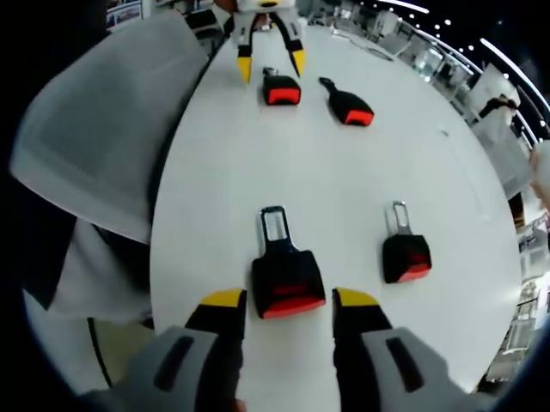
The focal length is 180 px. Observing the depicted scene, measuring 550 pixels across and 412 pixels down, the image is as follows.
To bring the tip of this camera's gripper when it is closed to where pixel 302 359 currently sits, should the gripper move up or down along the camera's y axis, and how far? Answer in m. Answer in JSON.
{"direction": "down", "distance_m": 0.066}

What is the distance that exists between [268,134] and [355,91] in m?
0.244

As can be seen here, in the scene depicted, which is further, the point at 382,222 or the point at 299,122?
the point at 299,122

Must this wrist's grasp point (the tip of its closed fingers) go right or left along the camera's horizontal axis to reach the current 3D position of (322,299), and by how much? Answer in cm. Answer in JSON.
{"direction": "right", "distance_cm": 2.5}

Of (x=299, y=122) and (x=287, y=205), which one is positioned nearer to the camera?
(x=287, y=205)

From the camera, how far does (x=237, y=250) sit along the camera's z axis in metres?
0.149

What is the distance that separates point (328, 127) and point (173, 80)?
0.261 m

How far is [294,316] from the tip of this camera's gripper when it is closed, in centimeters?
2.8

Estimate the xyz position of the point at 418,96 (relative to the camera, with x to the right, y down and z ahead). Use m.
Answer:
(0.476, -0.395, 0.401)

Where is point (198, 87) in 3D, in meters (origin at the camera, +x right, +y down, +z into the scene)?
(-0.146, -0.219, 0.245)

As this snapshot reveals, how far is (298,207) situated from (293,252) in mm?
52

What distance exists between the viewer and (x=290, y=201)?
6.81 inches

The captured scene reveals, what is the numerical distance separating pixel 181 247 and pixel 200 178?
73 mm

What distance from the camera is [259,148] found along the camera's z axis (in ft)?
0.640

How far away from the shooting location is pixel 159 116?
184 millimetres

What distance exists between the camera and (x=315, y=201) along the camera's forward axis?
176 mm

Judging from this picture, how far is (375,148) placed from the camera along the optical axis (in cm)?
22.2

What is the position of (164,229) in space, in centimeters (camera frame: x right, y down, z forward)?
(-11.0, 1.9, 14.6)

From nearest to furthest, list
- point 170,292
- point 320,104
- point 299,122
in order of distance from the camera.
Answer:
point 170,292 < point 299,122 < point 320,104

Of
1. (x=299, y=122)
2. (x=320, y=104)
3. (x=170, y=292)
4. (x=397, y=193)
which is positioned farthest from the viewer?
(x=320, y=104)

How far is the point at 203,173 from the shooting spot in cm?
17.4

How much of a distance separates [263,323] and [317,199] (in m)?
0.125

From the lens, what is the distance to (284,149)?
0.198 meters

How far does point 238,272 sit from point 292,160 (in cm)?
12.6

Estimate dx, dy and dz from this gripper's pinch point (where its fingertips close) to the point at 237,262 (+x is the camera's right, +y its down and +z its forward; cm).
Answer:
(-4.0, -1.8, 1.9)

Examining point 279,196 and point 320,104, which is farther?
point 320,104

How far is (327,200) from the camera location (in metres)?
0.178
